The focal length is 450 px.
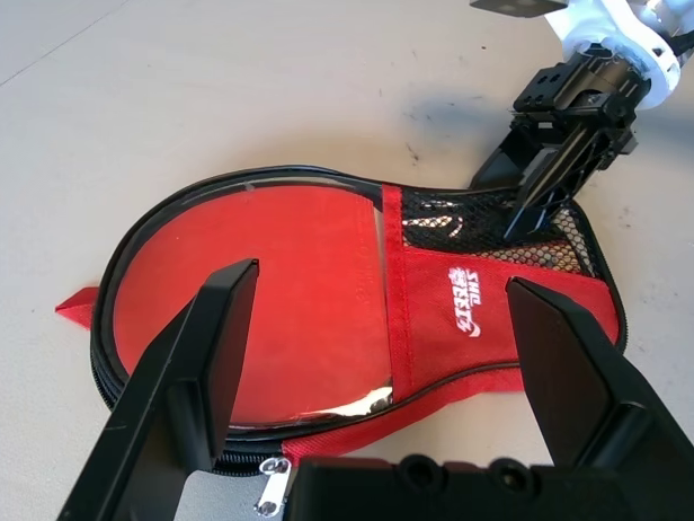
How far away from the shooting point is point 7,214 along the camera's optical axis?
29.7 cm

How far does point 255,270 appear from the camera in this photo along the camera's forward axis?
0.400 ft

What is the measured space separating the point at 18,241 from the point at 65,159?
0.249ft

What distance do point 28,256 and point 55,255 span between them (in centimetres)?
1.8

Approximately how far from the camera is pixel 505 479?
0.060 m

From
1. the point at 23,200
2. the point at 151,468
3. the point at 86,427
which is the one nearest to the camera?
the point at 151,468

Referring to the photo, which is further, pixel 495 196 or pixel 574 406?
pixel 495 196

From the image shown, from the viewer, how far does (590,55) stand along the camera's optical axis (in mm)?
251

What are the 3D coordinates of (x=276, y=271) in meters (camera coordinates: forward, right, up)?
(0.247, -0.039, -0.006)

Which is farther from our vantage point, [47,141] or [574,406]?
[47,141]

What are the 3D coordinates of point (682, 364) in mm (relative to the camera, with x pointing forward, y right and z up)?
(244, 186, -58)

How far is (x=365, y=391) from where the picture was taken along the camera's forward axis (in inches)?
8.29

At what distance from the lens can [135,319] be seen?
0.739ft

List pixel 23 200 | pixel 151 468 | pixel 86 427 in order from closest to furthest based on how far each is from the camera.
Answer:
pixel 151 468 → pixel 86 427 → pixel 23 200

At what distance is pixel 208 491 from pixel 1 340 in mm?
150

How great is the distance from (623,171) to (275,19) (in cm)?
34.3

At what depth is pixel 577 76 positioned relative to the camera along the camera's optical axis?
24.8 centimetres

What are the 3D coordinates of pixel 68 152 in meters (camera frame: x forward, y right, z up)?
(0.332, -0.210, 0.081)

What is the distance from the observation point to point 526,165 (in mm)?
293

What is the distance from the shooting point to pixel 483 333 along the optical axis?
0.730 ft

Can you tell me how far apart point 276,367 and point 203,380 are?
0.465ft

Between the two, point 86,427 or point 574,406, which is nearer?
point 574,406

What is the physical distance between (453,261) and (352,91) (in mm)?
196
